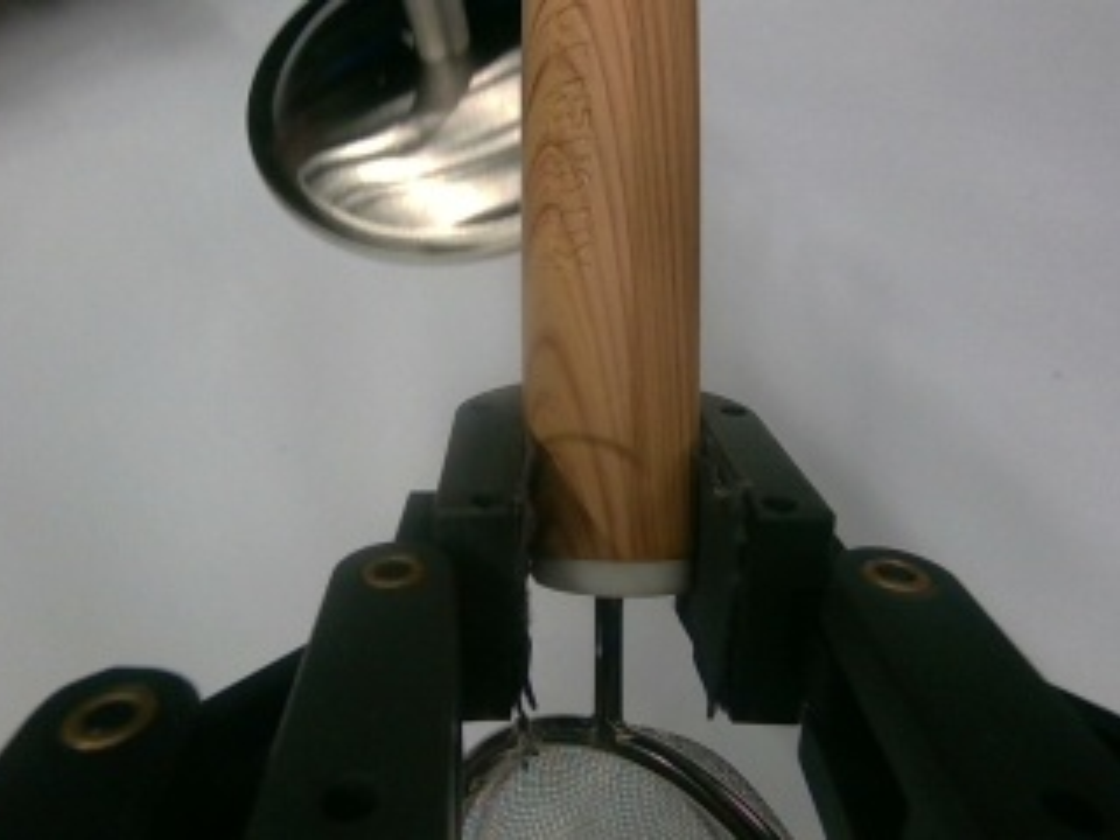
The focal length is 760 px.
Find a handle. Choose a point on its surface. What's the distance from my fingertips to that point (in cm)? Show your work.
Where the fingertips would meet: at (583, 463), depth ≈ 11.2 cm
Handle: at (610, 47), depth ≈ 8.8 cm
Ahead = object depth - fingertip depth = 8.8 - 11.2 = -2.4 cm
Right of the fingertips ≈ 0.1 cm
Down from the fingertips ≈ -5.0 cm
Total distance = √(ahead² + right² + down²) = √((-2.4)² + 0.1² + (-5.0)²) = 5.5 cm
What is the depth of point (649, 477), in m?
0.09
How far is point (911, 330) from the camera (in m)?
0.22
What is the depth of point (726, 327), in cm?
22.7
